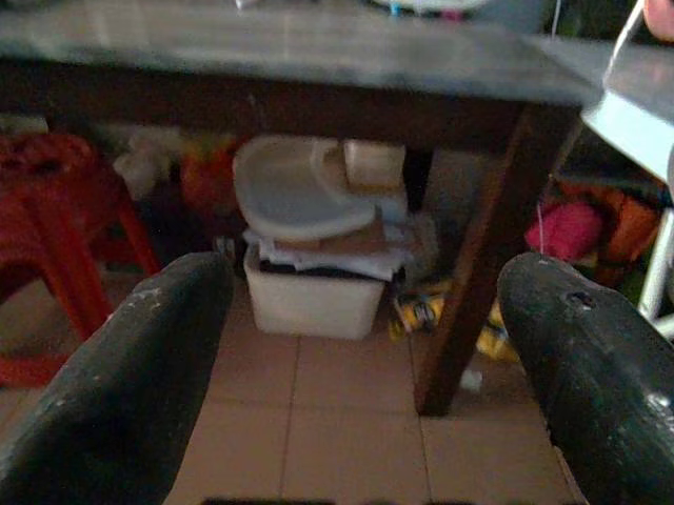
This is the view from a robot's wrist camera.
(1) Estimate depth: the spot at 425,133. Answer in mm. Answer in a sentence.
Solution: The spot at 425,133 sits about 503 mm away.
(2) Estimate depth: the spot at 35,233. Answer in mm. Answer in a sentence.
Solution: The spot at 35,233 sits about 639 mm away.
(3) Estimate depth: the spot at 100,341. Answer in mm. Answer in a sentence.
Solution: The spot at 100,341 sits about 63 mm away.
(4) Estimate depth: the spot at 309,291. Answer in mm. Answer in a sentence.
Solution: The spot at 309,291 sits about 904 mm away.
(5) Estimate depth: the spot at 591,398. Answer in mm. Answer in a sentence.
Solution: The spot at 591,398 sits about 67 mm away.
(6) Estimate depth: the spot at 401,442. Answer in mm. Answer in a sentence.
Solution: The spot at 401,442 sits about 847 mm away.
